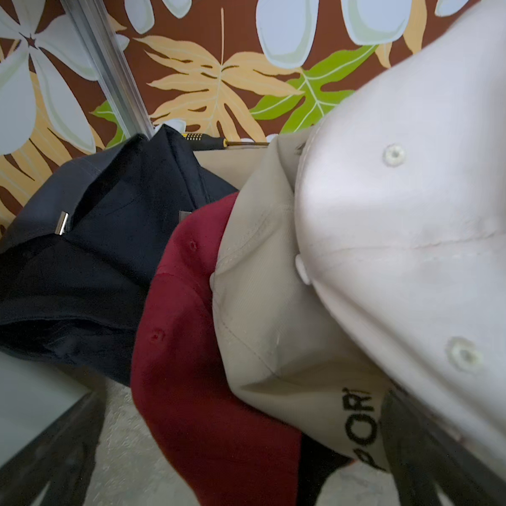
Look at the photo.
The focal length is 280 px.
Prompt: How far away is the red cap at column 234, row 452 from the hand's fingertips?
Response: 19mm

